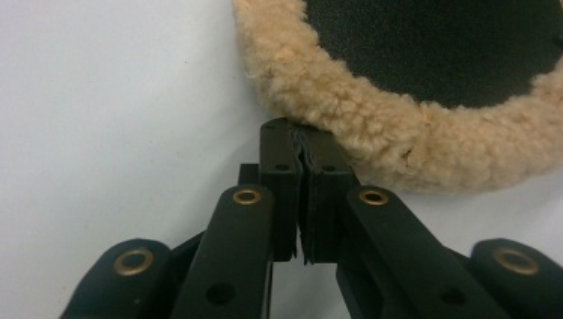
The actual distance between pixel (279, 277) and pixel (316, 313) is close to 15 millimetres.
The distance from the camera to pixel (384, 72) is 112 millimetres.
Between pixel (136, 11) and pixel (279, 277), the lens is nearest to pixel (279, 277).
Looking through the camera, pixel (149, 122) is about 117 millimetres away.
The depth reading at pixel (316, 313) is 98 millimetres.
